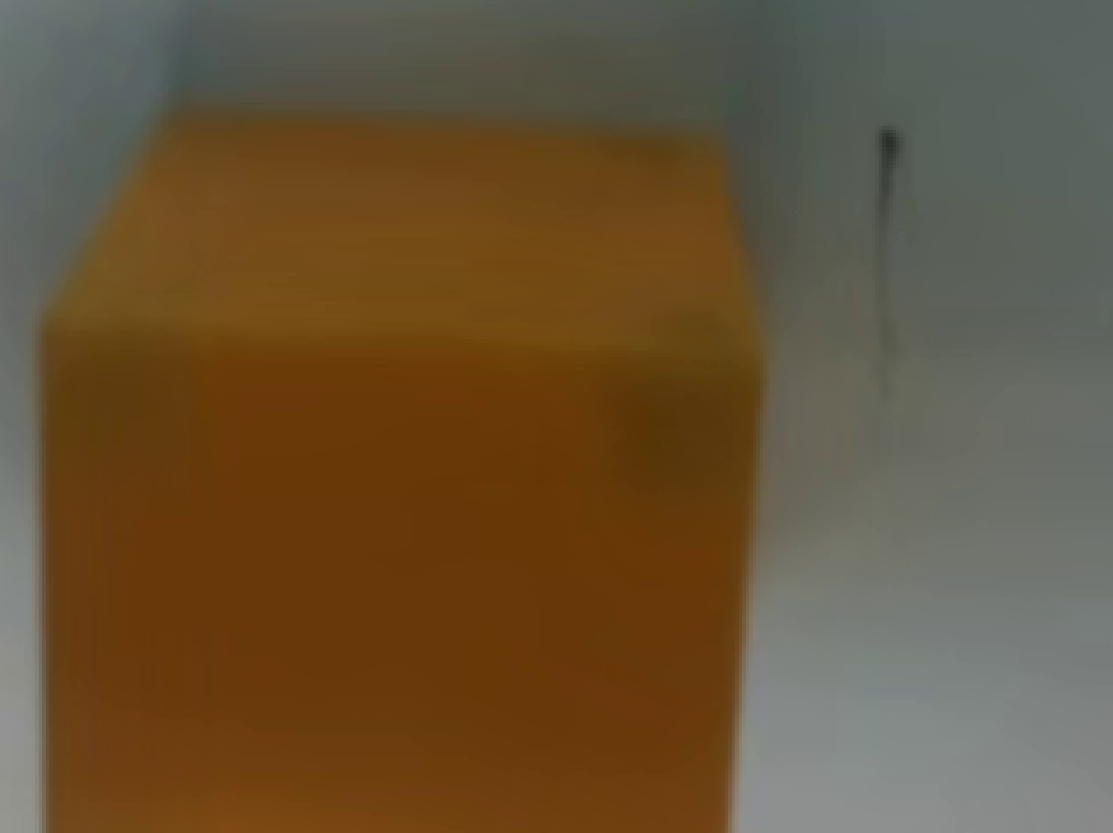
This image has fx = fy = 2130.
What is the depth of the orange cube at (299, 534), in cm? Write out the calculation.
True span ≈ 3.7 cm
Opposite edges: (42, 524), (748, 554)
Span in pixels = √((748 − 42)² + (554 − 524)²) = 707 px
Distance = focal length × true span / span in pixels = 2130 × 3.7 / 707 = 11.1 cm
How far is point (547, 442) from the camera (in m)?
0.112
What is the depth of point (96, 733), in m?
0.116
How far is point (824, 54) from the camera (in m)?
0.149
